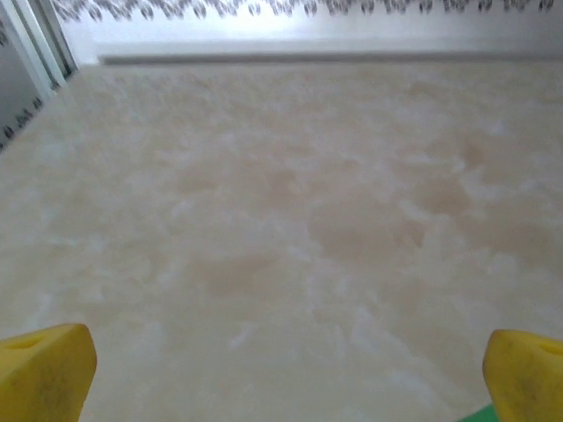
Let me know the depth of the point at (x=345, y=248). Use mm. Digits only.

242

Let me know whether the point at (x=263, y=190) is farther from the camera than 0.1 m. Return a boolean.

true

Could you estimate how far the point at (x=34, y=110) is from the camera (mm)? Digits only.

453

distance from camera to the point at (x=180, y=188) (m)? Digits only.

0.289

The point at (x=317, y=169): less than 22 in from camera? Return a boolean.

true

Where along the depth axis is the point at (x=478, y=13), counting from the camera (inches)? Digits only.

15.8

